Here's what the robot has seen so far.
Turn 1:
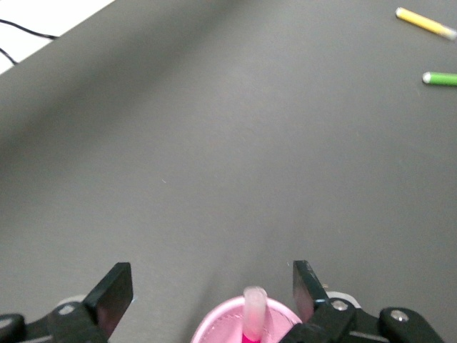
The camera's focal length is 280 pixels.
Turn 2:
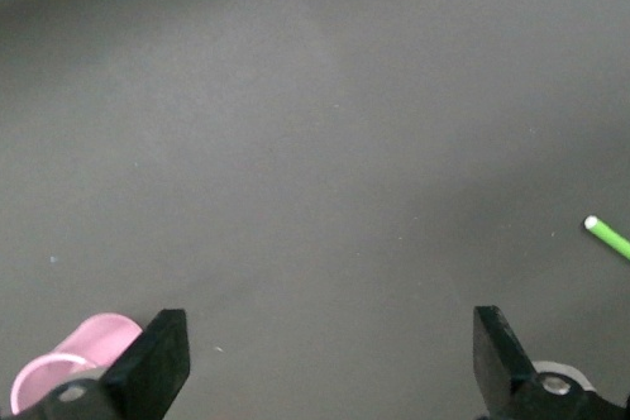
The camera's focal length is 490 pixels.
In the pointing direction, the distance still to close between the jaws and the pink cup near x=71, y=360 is 299 millimetres.
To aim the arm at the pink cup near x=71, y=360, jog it 277 millimetres to the left and 169 millimetres down.
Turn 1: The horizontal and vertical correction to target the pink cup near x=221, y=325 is 2 millimetres to the right and 88 millimetres down.
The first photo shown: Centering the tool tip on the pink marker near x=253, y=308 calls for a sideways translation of 30 millimetres to the right.
